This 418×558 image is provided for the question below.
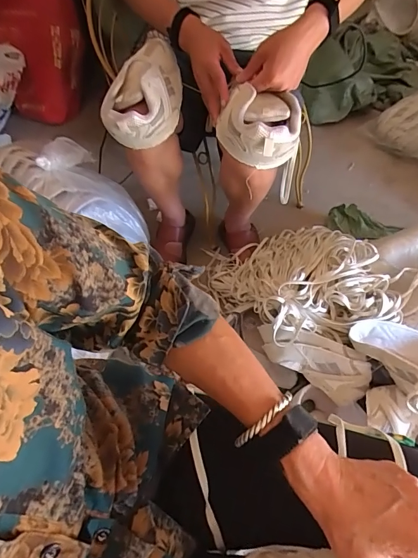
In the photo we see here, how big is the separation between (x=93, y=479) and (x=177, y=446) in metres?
0.108

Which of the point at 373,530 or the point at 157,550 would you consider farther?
the point at 157,550

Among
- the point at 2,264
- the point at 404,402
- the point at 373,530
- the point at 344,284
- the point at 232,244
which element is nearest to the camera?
the point at 2,264

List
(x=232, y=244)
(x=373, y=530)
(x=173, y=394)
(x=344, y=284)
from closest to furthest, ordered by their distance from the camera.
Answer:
(x=373, y=530) → (x=173, y=394) → (x=344, y=284) → (x=232, y=244)

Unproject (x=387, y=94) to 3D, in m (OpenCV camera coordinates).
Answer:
(0.877, -0.908, 1.885)

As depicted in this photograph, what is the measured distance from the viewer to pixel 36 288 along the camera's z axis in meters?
0.251

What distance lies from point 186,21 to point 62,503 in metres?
0.879

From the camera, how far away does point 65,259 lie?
259mm

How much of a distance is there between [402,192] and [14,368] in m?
1.523

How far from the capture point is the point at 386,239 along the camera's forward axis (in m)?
0.955

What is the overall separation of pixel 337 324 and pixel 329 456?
1.718 feet

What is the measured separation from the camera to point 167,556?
0.339 meters

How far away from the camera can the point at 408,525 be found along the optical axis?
0.824 feet

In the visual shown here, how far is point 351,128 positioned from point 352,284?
124.0 cm

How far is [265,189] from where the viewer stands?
0.820m

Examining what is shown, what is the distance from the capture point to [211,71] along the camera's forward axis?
0.740m

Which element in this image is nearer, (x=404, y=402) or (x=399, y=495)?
(x=399, y=495)

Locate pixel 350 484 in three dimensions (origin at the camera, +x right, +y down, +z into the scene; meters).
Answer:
(0.100, 0.145, 0.270)

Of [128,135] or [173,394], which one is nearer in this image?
[173,394]

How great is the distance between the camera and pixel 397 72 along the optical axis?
1970 millimetres

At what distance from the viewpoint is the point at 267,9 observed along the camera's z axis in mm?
1011

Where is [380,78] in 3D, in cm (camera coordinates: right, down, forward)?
(87.2, -101.4, 194.3)

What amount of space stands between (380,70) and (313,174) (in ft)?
3.339
